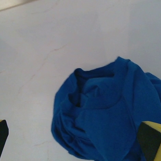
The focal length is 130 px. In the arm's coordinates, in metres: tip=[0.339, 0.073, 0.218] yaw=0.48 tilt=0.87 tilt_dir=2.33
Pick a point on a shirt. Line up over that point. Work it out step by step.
Shirt: pixel (112, 110)
Going straight down, the gripper lands at: (97, 128)
Gap right in the picture: about 0.025 m
Gap up in the picture: about 0.027 m
Picture right, in the arm's axes = (cos(yaw), sin(yaw)) = (cos(0.48), sin(0.48)) = (0.887, 0.462)
Picture up, in the arm's axes = (-sin(yaw), cos(yaw)) = (-0.462, 0.887)
Move = gap right * picture right + gap up * picture up = 0.025 * (0.887, 0.462) + 0.027 * (-0.462, 0.887) = (0.010, 0.035) m
Target = tip + move = (0.339, 0.073) + (0.010, 0.035) = (0.349, 0.108) m
Length of the move = sqrt(0.010^2 + 0.035^2) = 0.036 m
Lined up to begin with (within 0.02 m)? 0.036 >= 0.02, so no
